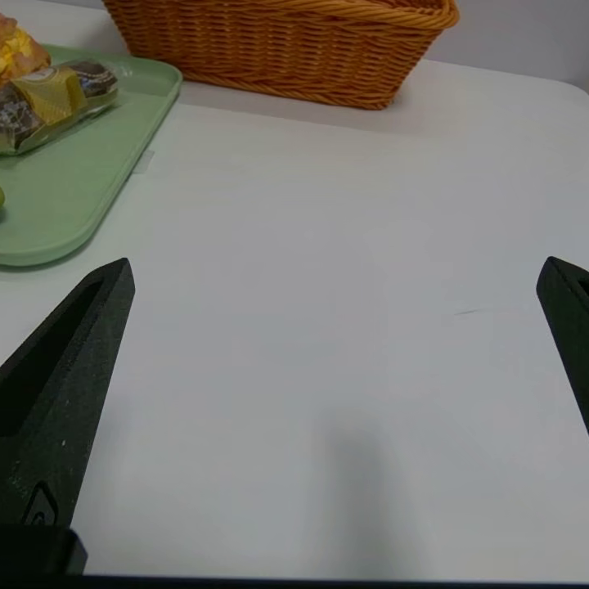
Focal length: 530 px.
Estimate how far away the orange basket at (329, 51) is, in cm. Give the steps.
True size ≈ 23.7 cm
Edge pixels: (133, 54), (423, 54)
Size in the image = 423 − 133 = 290 px
Distance = focal length × true size ÷ size in the image = 530 × 23.7 ÷ 290 = 43.3 cm
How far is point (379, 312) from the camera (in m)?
0.268
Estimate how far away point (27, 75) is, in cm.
33.1
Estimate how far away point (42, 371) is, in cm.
8.7
